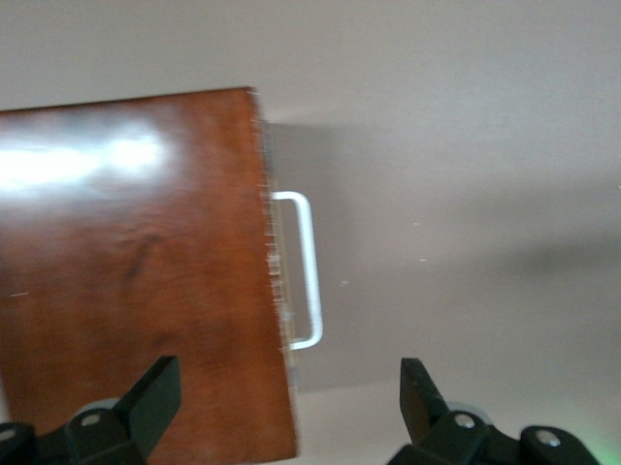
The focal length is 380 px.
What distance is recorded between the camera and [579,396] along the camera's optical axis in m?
0.60

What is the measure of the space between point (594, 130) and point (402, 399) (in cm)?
58.2

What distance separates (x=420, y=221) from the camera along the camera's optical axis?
1.792 feet

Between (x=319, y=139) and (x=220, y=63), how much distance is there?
0.17 m

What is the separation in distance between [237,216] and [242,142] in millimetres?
61

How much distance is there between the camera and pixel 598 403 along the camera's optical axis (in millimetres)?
607

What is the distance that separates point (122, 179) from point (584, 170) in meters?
0.61

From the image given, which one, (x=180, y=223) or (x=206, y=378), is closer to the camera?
(x=180, y=223)

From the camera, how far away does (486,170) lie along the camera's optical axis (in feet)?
1.77

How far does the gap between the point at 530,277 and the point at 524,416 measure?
0.761ft

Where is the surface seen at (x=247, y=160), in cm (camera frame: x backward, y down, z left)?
(-30.9, -6.3, 5.4)

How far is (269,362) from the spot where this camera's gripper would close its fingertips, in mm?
182

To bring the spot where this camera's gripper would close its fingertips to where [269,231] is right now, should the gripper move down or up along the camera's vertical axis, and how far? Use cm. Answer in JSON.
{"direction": "up", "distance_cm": 6.7}

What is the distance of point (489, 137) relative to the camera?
533 millimetres

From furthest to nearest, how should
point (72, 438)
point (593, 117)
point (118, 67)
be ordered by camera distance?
1. point (593, 117)
2. point (118, 67)
3. point (72, 438)

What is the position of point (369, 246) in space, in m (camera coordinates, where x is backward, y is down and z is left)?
(-0.548, 0.014, -0.081)

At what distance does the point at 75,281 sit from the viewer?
318 mm

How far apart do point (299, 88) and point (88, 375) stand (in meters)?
0.41

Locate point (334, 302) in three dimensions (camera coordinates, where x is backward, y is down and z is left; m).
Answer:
(-0.557, 0.098, -0.031)

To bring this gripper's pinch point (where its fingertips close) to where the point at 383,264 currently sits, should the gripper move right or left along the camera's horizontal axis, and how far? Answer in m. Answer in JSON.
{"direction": "right", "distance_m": 0.113}

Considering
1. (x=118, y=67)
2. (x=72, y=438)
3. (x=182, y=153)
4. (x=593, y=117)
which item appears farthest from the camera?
(x=593, y=117)

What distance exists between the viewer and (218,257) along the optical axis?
320mm

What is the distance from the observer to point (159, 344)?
33.0cm

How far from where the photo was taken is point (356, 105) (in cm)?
51.7

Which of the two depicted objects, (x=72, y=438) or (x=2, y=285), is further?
(x=2, y=285)

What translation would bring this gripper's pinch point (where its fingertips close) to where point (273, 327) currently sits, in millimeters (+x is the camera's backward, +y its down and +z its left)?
(-168, 18, 25)

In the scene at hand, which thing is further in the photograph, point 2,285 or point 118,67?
point 118,67
